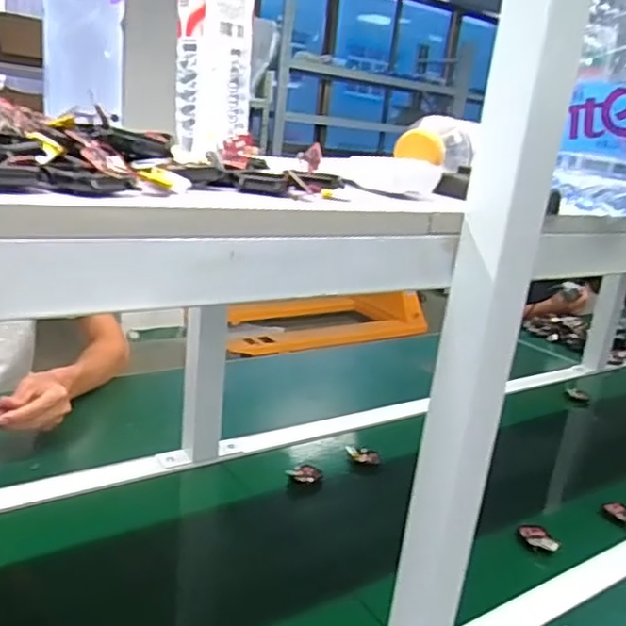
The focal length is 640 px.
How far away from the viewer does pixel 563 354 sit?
1.377m

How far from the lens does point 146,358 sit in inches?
79.79

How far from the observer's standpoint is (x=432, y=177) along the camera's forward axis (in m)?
0.494

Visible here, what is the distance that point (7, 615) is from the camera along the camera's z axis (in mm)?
1014

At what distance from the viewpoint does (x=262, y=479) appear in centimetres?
86.1

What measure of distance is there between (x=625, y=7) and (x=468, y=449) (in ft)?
1.173

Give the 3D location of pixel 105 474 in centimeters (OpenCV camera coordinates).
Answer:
(-26.9, 21.0, 82.4)

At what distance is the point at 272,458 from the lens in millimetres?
871

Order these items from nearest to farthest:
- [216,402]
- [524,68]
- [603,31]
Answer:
1. [524,68]
2. [603,31]
3. [216,402]

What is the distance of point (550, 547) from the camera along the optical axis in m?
0.731

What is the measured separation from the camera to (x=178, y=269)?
347 millimetres

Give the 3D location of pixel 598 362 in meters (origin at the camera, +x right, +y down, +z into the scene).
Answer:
(0.567, 0.100, 1.260)

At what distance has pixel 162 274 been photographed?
34.5 cm

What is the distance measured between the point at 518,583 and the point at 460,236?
522 mm

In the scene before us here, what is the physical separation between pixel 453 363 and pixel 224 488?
1.680 ft

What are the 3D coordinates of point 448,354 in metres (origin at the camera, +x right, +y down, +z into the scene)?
(0.101, 0.032, 0.473)

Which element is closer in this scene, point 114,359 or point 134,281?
point 134,281

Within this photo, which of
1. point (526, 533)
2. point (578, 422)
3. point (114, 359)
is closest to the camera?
point (526, 533)

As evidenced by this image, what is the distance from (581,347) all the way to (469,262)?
3.355 feet

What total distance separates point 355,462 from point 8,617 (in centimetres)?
62.5

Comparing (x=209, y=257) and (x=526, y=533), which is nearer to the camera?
(x=209, y=257)

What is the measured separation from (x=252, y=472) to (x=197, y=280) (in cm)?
57.4

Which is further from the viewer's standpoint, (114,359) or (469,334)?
(114,359)
